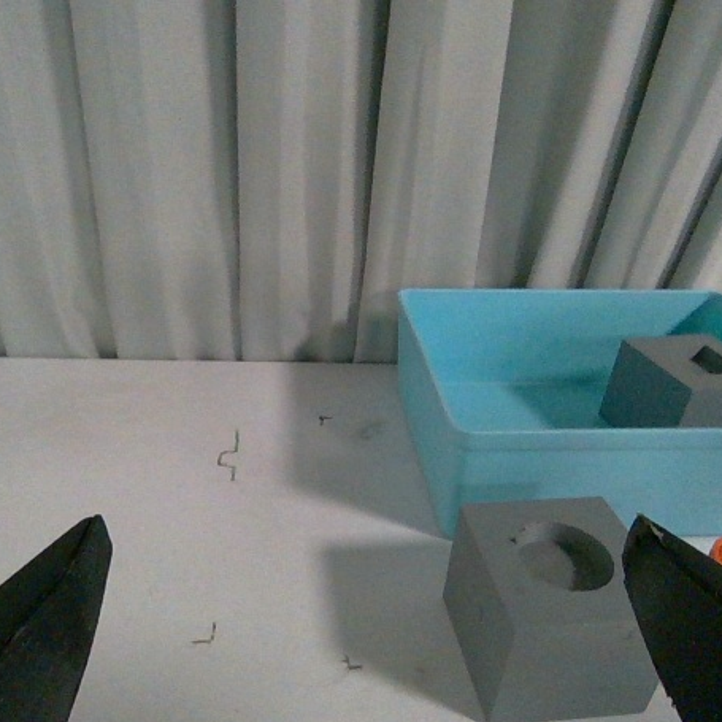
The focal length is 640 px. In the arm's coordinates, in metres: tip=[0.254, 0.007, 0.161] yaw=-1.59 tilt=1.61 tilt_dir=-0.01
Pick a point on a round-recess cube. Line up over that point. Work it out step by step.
Round-recess cube: at (551, 627)
Spot straight below the gripper: below the picture
Gap right in the picture ≈ 0.117 m
Gap up in the picture ≈ 0.132 m
Picture right, in the arm's axes = (cos(yaw), sin(yaw)) = (cos(-1.59), sin(-1.59)) = (-0.019, -1.000)
Picture up, in the arm's axes = (-sin(yaw), cos(yaw)) = (1.000, -0.019)
Move = gap right × picture right + gap up × picture up = 0.117 × (-0.019, -1.000) + 0.132 × (1.000, -0.019) = (0.130, -0.120) m
Target = tip + move = (0.254, 0.007) + (0.130, -0.120) = (0.384, -0.113) m
Length of the move = √(0.130² + (-0.120)²) = 0.177 m
Lined up to begin with (within 0.02 m)? 0.177 ≥ 0.02, so no
